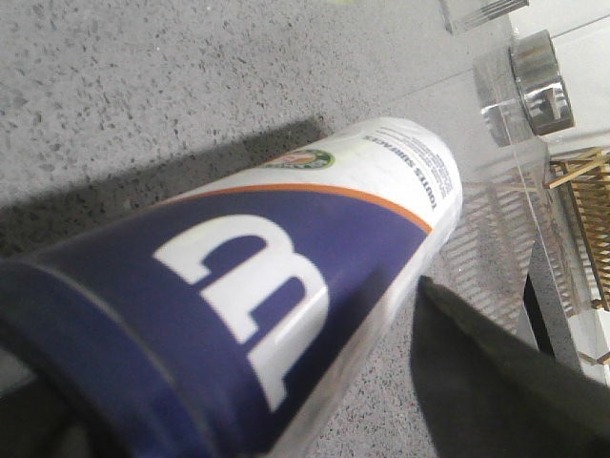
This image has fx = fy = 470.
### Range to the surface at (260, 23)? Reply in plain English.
I'd estimate 24.9 cm.

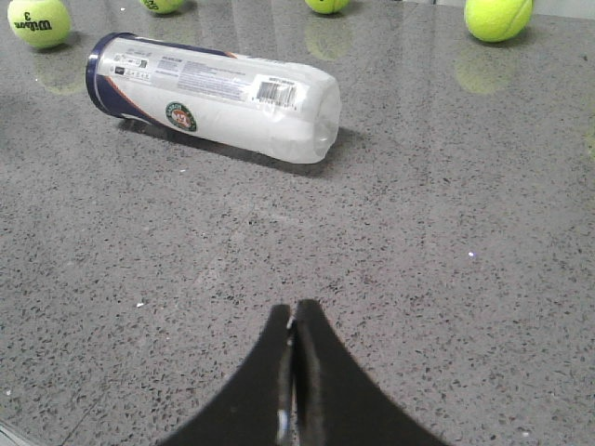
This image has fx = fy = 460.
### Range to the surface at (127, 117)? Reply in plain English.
I'd estimate 40.2 cm.

